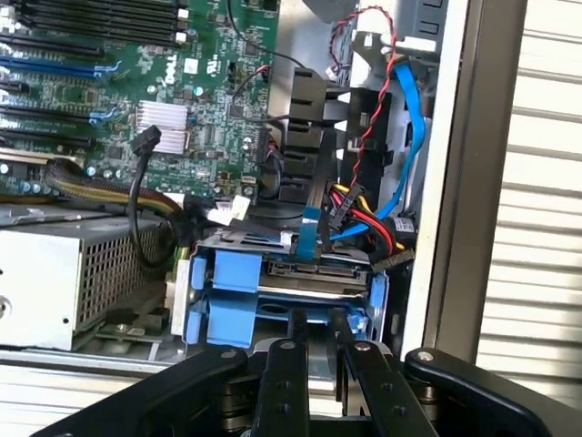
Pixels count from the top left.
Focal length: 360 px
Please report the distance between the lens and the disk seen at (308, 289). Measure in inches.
8.5

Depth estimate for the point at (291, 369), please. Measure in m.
0.094

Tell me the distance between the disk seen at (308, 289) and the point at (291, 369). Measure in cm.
12.3

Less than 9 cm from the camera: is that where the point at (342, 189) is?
nope

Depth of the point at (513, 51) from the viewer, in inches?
7.7

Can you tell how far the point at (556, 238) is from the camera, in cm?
38.2

